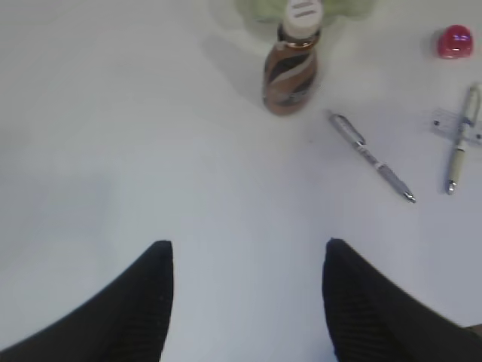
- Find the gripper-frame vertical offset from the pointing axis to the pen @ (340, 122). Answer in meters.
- 0.035 meters down.
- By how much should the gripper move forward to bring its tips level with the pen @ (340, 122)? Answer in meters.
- Approx. 0.335 meters.
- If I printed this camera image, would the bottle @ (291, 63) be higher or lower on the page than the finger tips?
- Higher.
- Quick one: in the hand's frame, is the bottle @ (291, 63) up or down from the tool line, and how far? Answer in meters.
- 0.040 meters up.
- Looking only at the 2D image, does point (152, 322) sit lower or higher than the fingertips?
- Lower.
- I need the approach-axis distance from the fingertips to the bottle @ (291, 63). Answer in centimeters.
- Approx. 26.1 centimeters.
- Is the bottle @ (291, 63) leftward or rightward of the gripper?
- Right.
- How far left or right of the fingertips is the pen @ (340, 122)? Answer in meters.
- 0.115 meters right.
